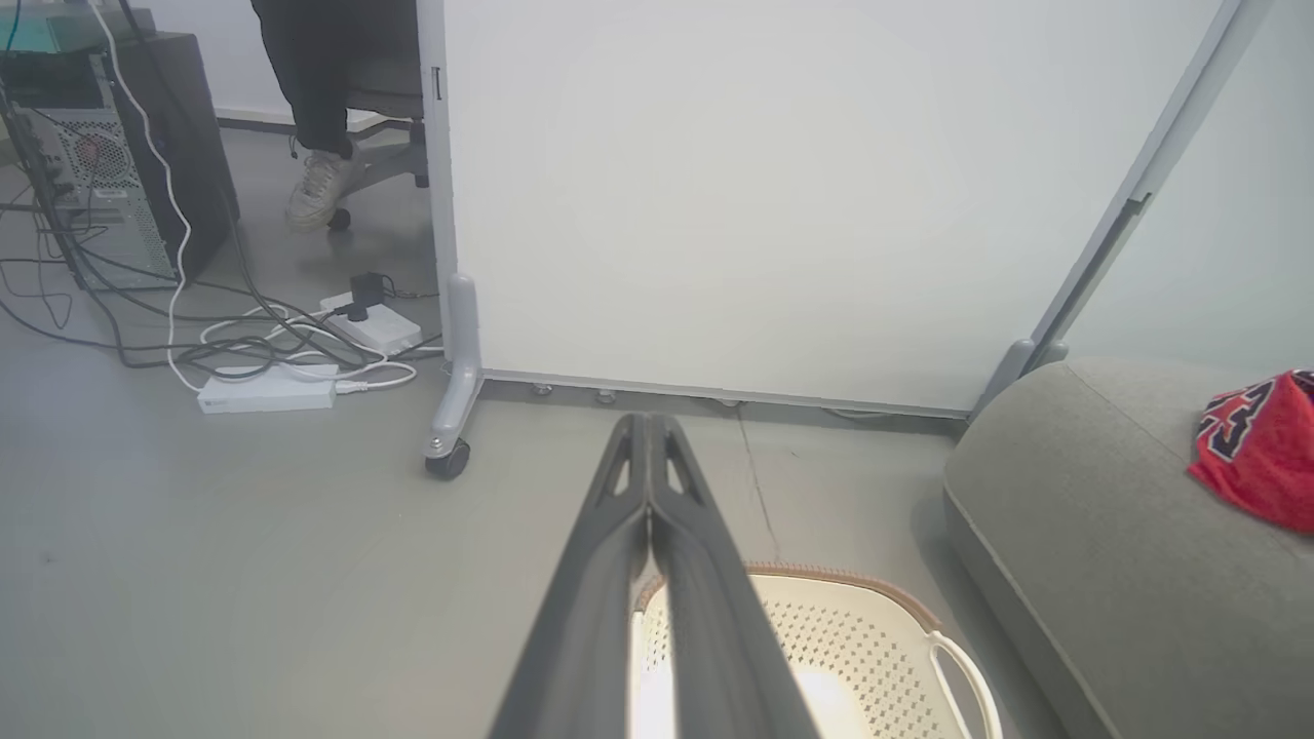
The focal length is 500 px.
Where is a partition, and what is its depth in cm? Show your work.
Pixel: (770, 194)
Endpoints: (453, 205), (1108, 205)
Span in pixels = 1108 - 453 = 655 px
Actual span ≈ 98.0 cm
Depth = focal length × actual span / span in pixels = 500 × 98.0 / 655 = 74.8 cm
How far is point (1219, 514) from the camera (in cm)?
40.2
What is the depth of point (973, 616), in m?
0.682
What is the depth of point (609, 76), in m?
0.607
